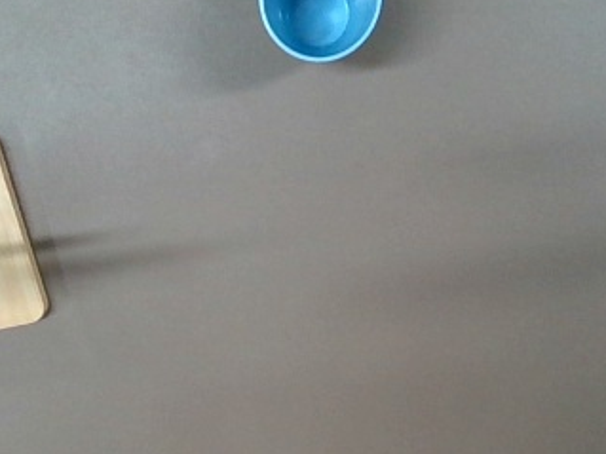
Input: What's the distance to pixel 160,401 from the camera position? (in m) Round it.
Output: Roughly 0.64 m.
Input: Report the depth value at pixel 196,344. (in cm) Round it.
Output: Roughly 63 cm.
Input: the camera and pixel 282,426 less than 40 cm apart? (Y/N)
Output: N.
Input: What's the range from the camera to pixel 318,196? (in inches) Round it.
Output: Roughly 24 in.
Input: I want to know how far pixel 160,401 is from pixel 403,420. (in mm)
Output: Roughly 216 mm.
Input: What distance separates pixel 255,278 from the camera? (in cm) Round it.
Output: Roughly 62 cm.
